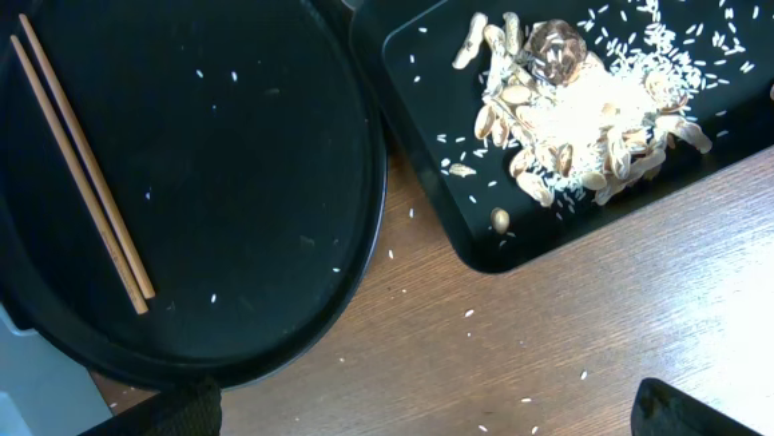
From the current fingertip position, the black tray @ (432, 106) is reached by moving 0.004 m to the right, 0.030 m up and 0.239 m forward.
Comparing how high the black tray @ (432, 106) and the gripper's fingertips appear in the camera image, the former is higher.
